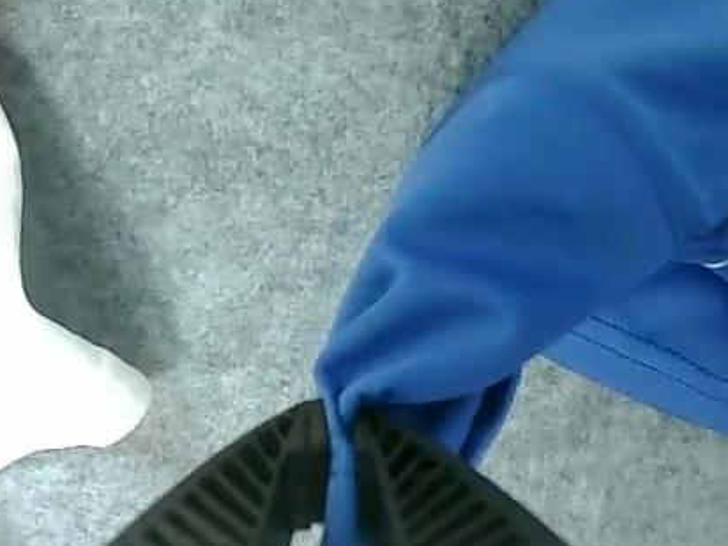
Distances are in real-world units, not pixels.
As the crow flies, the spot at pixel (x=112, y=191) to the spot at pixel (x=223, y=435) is 7.9 centimetres.
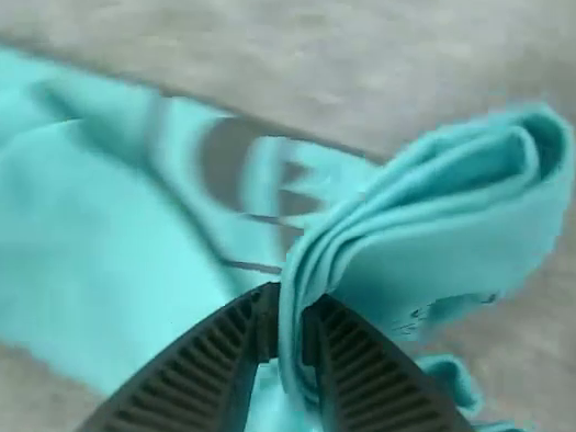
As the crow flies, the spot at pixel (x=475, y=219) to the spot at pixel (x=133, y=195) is 11.9 centimetres.
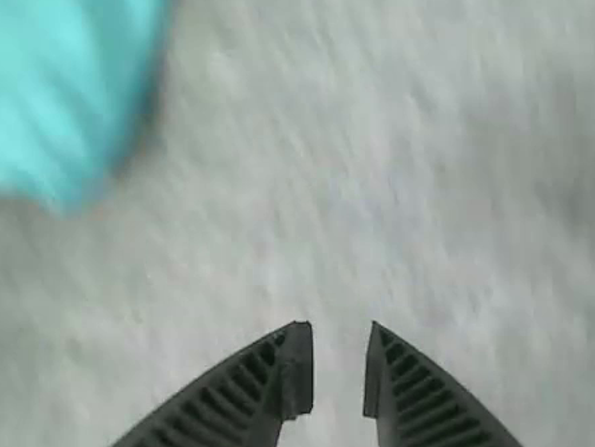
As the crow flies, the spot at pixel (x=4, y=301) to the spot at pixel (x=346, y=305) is 13.1 centimetres.
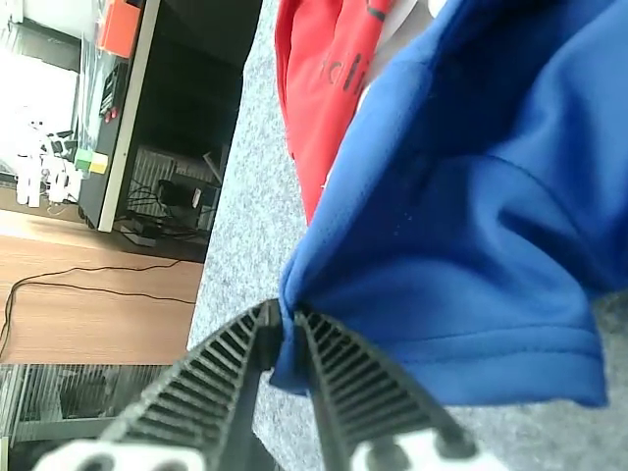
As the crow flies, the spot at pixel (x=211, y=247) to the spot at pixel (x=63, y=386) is 190.6 centimetres.
